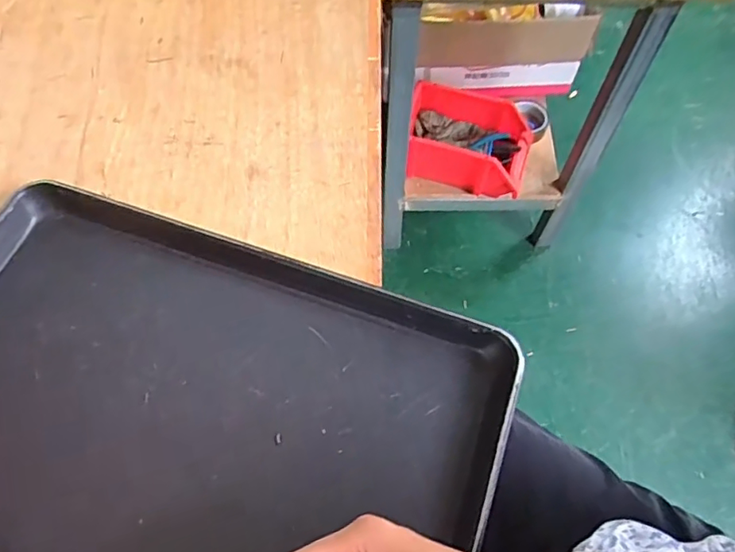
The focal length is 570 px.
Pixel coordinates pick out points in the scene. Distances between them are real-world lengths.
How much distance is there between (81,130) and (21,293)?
0.533ft

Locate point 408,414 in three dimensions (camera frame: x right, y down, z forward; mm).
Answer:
(28, 92, 381)

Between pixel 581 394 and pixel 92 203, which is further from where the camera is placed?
pixel 581 394

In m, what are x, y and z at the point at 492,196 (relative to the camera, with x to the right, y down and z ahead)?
(0.246, -0.156, 1.127)

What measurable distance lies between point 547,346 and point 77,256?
97.6 cm

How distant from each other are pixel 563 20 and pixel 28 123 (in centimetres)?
95.6

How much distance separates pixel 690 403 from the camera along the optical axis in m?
1.19

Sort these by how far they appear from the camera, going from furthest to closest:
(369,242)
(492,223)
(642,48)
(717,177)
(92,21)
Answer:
(717,177) > (492,223) > (642,48) > (92,21) > (369,242)

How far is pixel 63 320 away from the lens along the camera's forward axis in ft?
1.37

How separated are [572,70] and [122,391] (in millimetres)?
1106

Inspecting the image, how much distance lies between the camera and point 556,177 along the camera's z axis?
3.790 ft

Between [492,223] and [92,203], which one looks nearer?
[92,203]

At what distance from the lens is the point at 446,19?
1.13 meters

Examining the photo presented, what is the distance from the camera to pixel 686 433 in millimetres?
1156

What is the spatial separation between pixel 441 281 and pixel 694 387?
57.3cm

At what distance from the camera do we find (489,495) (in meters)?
0.34

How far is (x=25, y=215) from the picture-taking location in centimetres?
44.0

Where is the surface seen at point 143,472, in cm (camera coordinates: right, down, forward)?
(-14.3, 12.5, 36.4)

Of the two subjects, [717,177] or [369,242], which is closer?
[369,242]

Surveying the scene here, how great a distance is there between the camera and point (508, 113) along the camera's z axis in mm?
1087

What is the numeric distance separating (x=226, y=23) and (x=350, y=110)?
17.4 cm

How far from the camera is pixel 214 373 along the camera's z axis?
395mm

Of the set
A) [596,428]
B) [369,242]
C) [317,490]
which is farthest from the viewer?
[596,428]
